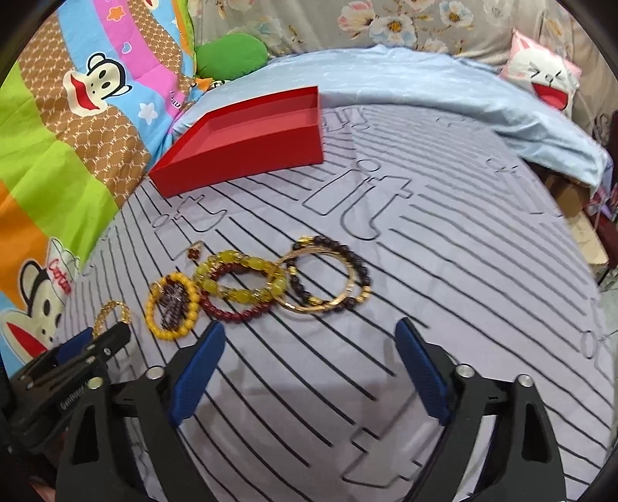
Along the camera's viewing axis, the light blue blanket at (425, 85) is 0.373 meters out.
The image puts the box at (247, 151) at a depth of 0.248 meters.
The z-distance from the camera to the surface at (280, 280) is 0.170 meters.
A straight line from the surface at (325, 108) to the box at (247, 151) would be 0.247 meters long.
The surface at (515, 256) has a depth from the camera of 0.146 meters.
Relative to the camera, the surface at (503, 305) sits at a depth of 0.128 meters.
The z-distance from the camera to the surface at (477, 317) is 0.130 meters.
